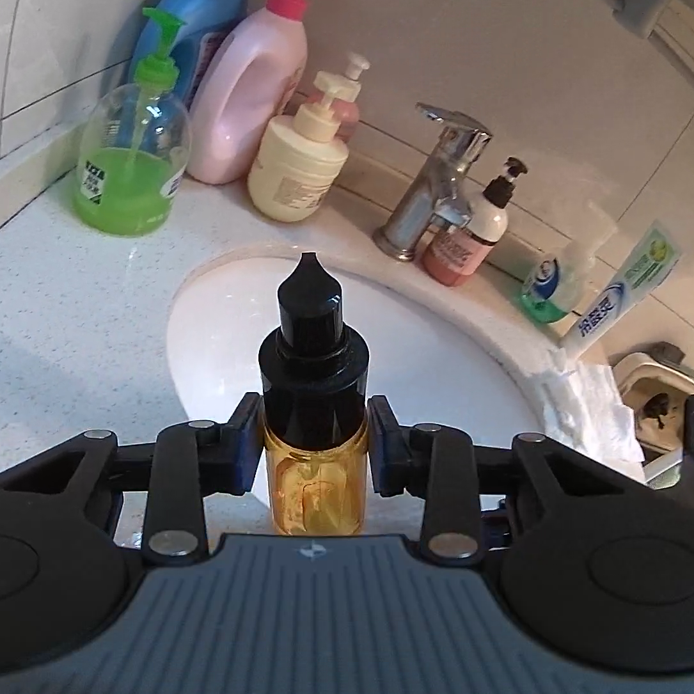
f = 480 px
i need to know: does the white sink basin at 432,373 go farther from the camera or closer to the camera when it's moved to the amber pump bottle at 315,361?
Answer:
closer
Is the white sink basin at 432,373 to the left or right of the amber pump bottle at 315,361 in the image?
Answer:
right
Is the width of the white bottle at 300,157 under 30 millimeters? True or false?
Answer:
false
Would getting the white bottle at 300,157 to the amber pump bottle at 315,361 involve moving it closer to the camera or farther from the camera?
Answer:
closer
